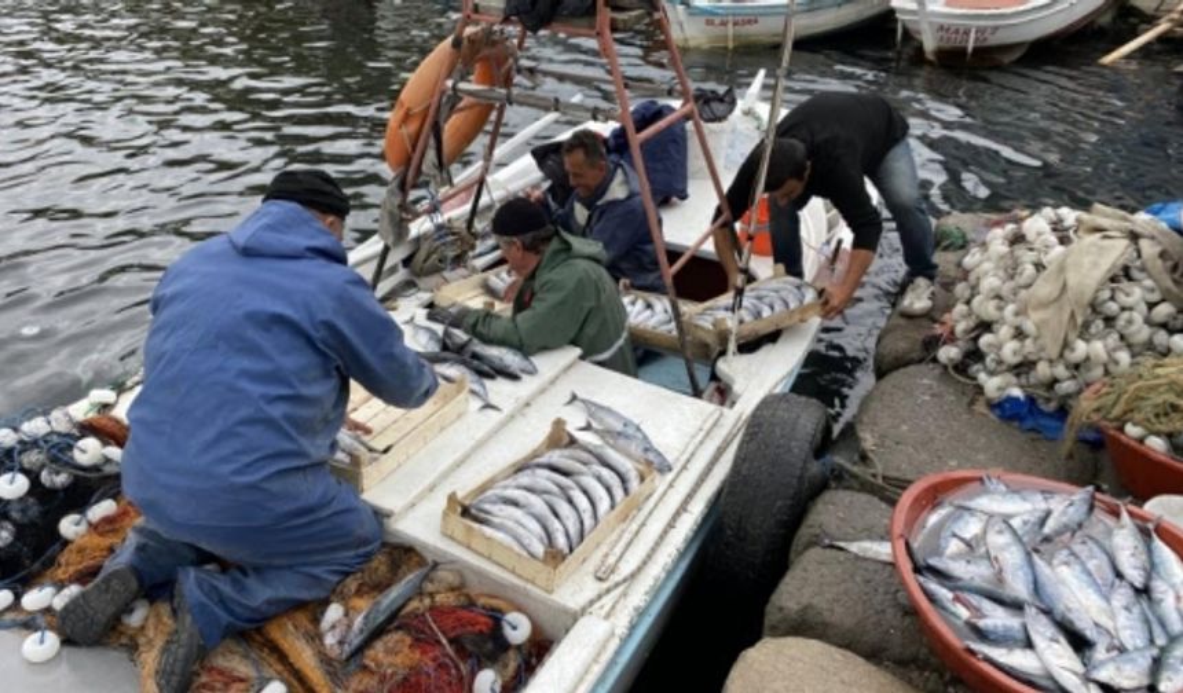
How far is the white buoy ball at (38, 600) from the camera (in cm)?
441.0
